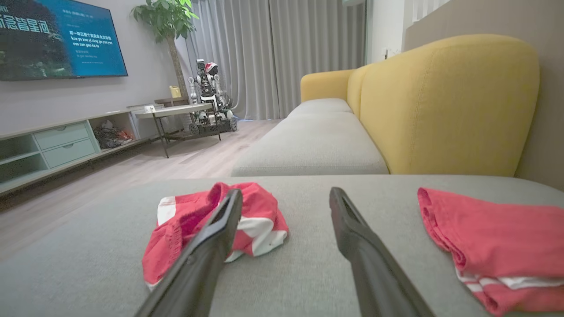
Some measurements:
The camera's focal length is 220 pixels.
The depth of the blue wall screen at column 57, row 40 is 1846 mm.
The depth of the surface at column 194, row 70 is 3876 mm.
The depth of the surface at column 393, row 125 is 706 mm.
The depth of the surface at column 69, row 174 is 2063 mm.
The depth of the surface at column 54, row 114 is 1907 mm.
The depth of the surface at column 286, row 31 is 3467 mm.
